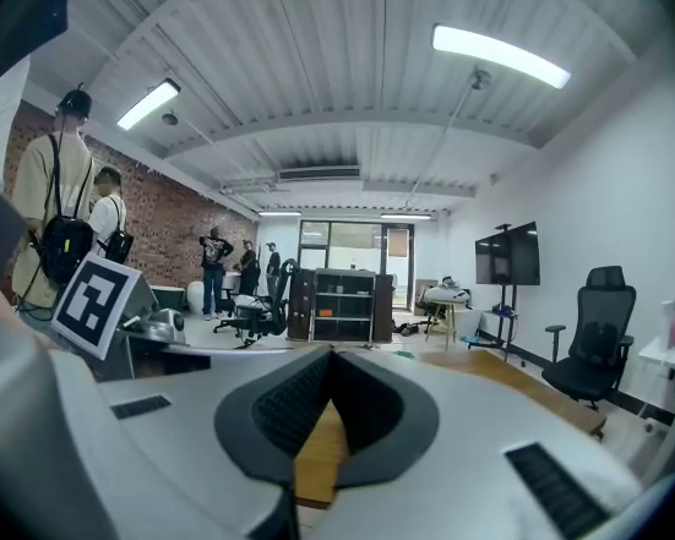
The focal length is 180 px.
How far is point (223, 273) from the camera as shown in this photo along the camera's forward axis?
3.11 meters

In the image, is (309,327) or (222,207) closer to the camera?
(309,327)

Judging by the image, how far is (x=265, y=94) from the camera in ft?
4.85

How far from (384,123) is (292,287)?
227.0 cm

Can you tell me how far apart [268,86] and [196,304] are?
3706 mm

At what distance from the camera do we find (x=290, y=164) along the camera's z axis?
2.96m

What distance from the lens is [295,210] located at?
448.0cm

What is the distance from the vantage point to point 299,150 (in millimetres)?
2531

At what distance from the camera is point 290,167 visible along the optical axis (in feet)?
10.02

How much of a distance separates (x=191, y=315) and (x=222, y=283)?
0.95m

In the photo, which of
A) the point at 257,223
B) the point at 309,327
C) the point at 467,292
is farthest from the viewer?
the point at 257,223

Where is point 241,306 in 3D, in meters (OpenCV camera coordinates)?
(-1.029, 0.411, 1.857)

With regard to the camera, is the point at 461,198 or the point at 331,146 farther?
the point at 461,198

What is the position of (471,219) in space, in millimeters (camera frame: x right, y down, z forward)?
(2791, -996, 3317)

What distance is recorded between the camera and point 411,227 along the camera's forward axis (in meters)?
4.37

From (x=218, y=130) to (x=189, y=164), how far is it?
48.25 inches

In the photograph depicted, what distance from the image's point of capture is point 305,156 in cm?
269.9

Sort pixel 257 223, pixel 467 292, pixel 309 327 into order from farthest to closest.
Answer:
pixel 257 223
pixel 467 292
pixel 309 327

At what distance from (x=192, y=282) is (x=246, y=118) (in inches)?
126.07

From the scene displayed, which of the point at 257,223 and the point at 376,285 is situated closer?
the point at 376,285

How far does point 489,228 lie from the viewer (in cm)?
279.9

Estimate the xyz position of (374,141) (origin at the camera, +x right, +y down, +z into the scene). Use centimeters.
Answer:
(54.9, -184.3, 229.1)

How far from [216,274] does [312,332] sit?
2.13m
